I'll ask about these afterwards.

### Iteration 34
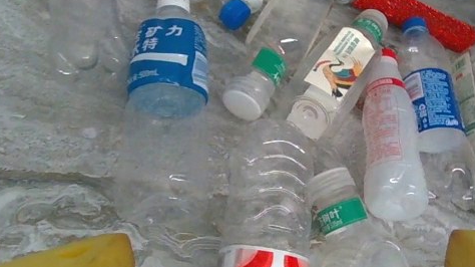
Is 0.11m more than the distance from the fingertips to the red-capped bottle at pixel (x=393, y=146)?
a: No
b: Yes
a

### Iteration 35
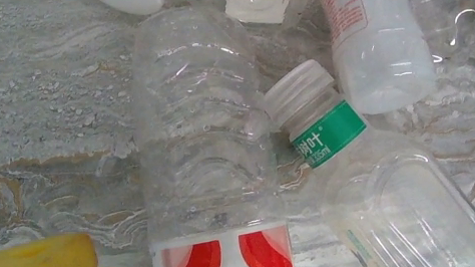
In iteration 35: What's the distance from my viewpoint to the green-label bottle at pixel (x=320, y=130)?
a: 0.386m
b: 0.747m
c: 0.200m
c

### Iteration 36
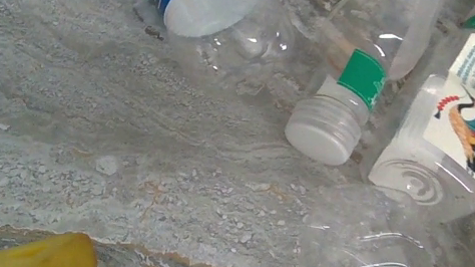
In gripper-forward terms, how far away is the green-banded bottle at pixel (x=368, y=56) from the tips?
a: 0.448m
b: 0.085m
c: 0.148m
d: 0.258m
c

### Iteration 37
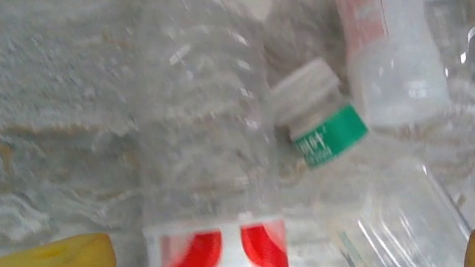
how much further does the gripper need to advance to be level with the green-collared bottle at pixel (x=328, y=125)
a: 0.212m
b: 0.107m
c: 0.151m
b
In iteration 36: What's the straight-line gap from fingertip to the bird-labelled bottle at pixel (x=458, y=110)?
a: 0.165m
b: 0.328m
a
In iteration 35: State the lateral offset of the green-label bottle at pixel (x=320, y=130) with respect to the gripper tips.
right by 0.017m
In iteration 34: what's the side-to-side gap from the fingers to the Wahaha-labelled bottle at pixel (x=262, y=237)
left by 0.017m
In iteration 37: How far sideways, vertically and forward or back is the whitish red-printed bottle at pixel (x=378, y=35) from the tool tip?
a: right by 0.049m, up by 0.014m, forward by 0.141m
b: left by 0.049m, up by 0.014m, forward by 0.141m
a
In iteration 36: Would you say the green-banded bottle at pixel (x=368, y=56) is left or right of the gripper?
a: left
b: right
b
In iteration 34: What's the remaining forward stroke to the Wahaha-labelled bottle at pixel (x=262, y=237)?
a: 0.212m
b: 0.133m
b
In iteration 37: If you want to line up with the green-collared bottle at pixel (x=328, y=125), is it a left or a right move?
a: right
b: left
a
